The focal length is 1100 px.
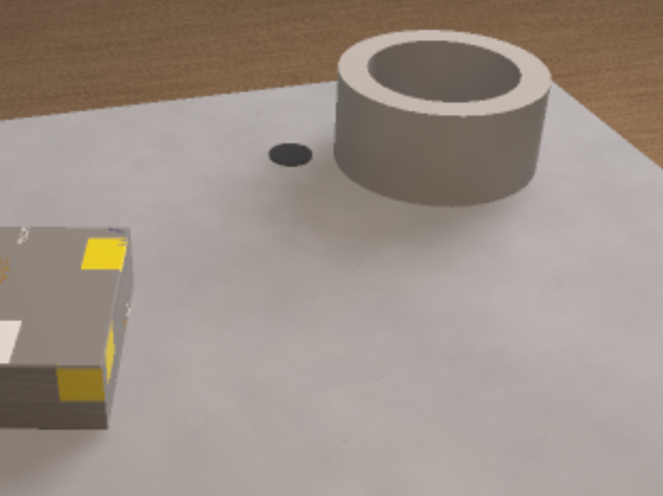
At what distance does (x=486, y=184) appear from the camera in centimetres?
53.5

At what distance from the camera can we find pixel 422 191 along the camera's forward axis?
1.751 feet

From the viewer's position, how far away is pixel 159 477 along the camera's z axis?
372 millimetres

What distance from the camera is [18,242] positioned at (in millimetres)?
439

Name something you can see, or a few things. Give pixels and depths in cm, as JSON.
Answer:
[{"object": "box", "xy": [26, 330], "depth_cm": 39.0}]
